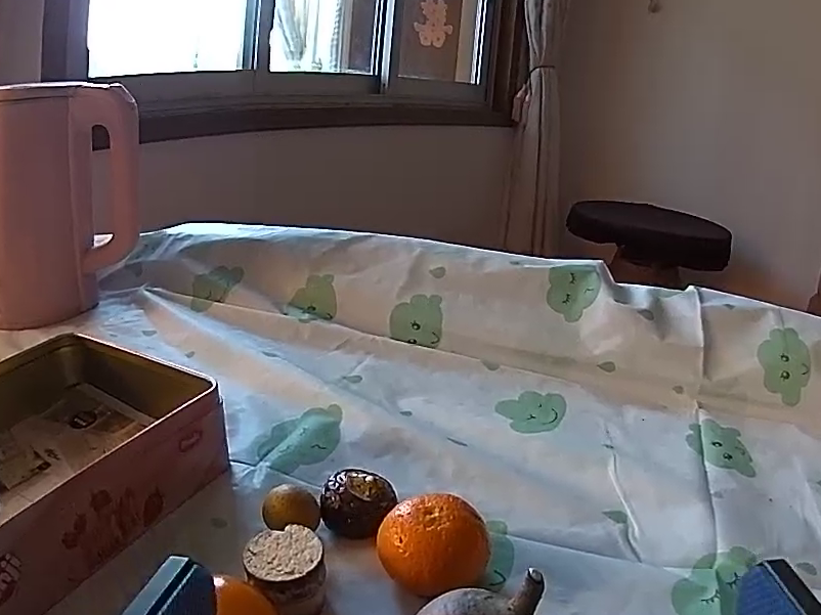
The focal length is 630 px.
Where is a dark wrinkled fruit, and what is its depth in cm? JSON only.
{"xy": [356, 499], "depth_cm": 27.9}
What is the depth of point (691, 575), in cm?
26.9
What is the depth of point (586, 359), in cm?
45.5
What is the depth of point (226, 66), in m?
1.380
